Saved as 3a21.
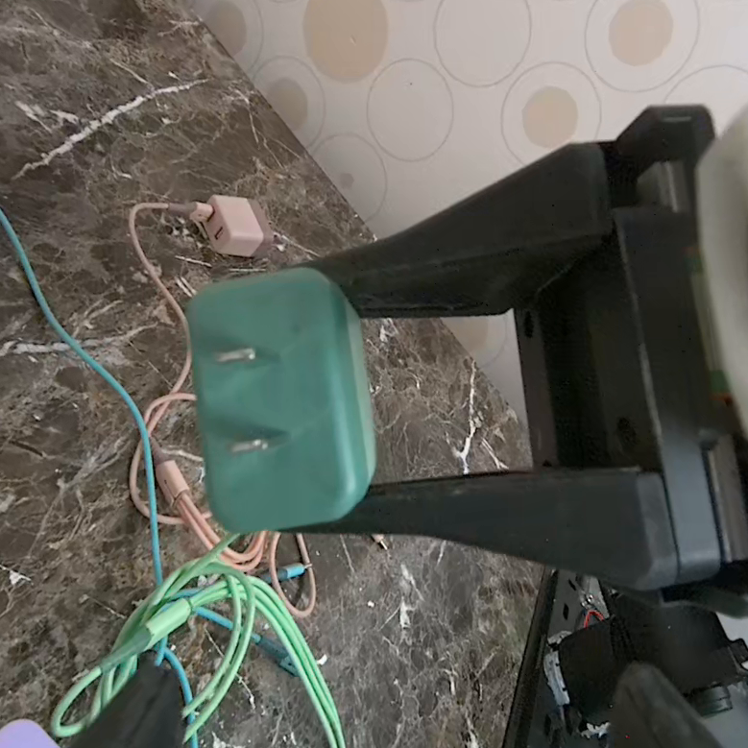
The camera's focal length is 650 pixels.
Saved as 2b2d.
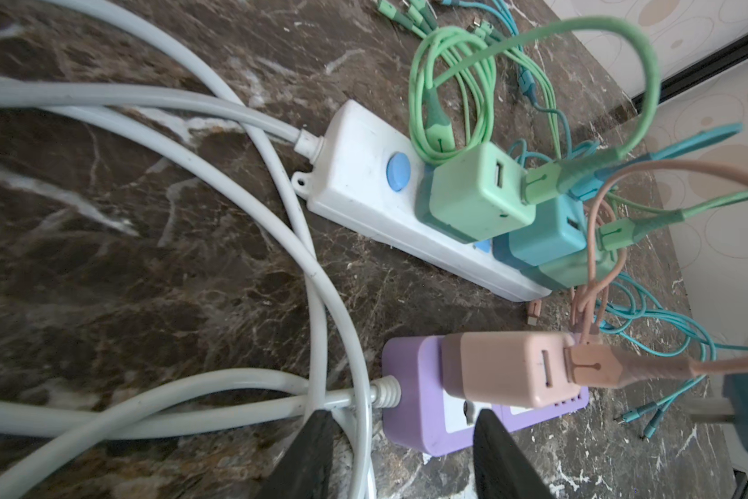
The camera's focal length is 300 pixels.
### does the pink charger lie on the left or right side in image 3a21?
left

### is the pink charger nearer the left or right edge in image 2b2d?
right

